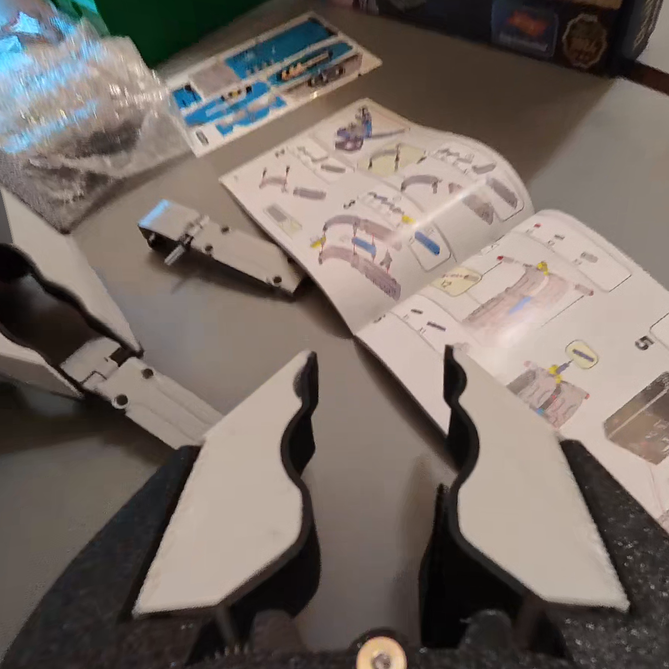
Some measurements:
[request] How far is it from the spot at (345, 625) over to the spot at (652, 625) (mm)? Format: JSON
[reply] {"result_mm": 128}
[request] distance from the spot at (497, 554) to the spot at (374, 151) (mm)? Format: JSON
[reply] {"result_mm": 283}
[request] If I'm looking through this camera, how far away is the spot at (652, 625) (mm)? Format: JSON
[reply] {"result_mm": 48}
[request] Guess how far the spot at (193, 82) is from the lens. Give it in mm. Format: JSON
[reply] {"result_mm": 429}
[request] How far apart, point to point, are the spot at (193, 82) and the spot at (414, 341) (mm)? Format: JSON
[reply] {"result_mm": 356}
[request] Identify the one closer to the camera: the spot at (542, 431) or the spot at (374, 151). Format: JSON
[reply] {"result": "spot at (542, 431)"}
